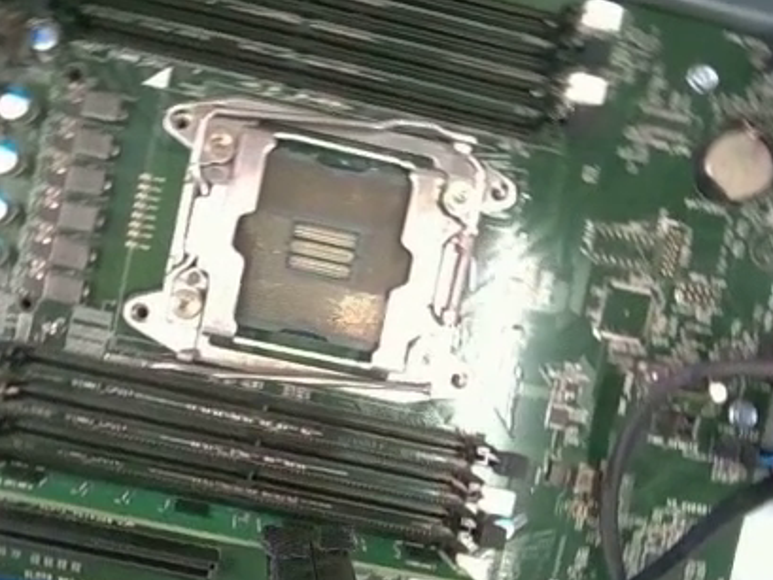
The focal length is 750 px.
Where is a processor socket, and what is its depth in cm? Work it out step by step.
Pixel: (324, 242)
Opposite edges: (304, 380), (338, 118)
Apparent size = √((338 − 304)² + (380 − 118)²) = 264 px
Real size ≈ 7.6 cm
Distance from the camera = focal length × real size ÷ apparent size = 750 × 7.6 ÷ 264 = 21.6 cm
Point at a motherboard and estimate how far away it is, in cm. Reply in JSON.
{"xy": [231, 220], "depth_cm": 20.6}
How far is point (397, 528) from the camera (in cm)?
21.5
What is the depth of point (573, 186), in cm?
21.8
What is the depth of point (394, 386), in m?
0.215
